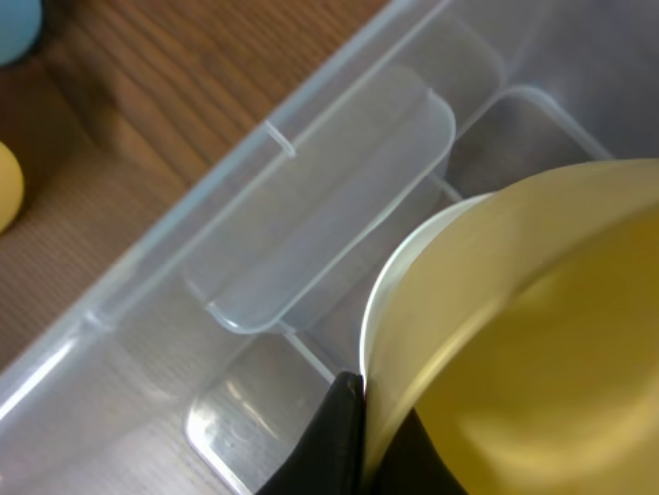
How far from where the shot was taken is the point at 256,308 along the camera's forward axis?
0.127 m

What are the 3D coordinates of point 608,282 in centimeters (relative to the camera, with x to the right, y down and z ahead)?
(8.0, 1.0, 12.2)

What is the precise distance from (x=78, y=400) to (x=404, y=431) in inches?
8.54

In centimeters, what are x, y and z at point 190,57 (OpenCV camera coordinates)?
(-7.3, -10.1, 24.1)

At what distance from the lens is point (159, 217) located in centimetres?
23.6

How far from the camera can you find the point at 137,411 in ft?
0.740

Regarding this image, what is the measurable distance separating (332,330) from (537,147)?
13.8 cm

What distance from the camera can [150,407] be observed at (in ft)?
0.739

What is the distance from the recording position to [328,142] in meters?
0.113

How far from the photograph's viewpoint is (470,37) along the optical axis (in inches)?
9.03

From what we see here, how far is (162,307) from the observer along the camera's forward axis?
230mm

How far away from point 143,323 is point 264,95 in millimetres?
132

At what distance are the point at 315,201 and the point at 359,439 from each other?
2.70 inches

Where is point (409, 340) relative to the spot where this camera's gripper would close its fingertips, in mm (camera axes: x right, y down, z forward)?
(8, -17, -13)

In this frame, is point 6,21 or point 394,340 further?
point 6,21

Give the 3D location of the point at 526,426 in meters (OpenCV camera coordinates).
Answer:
(0.061, 0.055, 0.132)

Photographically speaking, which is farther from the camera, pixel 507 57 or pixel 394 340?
pixel 507 57

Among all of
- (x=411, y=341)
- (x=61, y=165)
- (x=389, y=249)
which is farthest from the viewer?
(x=61, y=165)

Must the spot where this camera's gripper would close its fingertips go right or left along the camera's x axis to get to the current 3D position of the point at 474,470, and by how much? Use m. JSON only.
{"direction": "right", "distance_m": 0.036}

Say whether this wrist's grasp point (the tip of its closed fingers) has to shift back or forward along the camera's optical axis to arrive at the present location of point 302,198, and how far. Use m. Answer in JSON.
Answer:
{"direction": "forward", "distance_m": 0.027}

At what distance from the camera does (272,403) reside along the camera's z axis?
21.9 centimetres

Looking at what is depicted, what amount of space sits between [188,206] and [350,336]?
10.6 centimetres

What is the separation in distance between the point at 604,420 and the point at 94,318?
0.749ft

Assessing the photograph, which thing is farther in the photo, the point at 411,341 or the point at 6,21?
the point at 6,21

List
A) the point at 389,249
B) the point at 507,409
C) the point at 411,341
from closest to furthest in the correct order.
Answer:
the point at 411,341, the point at 507,409, the point at 389,249

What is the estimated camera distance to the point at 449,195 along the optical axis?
220 mm

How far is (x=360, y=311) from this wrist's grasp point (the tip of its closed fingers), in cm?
12.6
